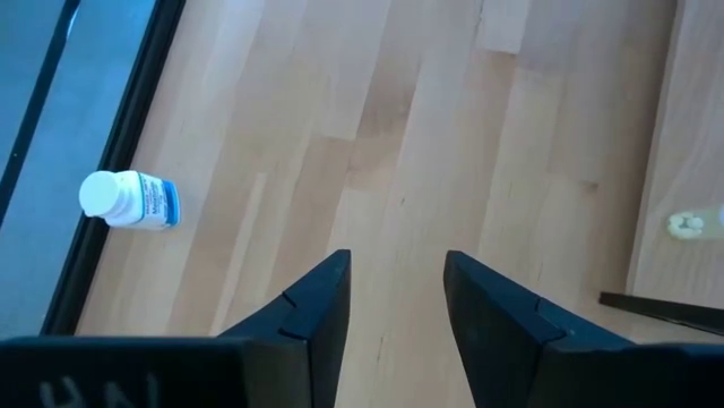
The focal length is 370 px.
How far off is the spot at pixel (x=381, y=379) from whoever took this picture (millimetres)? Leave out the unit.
335
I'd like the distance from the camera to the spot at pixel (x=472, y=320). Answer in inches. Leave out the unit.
3.3
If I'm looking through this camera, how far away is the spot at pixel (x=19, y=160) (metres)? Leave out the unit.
1.430
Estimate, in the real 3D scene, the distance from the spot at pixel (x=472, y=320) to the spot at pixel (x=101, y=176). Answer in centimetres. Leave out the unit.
35.3
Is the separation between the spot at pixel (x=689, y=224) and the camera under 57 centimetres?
Yes.
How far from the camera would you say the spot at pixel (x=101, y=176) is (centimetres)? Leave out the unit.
32.0
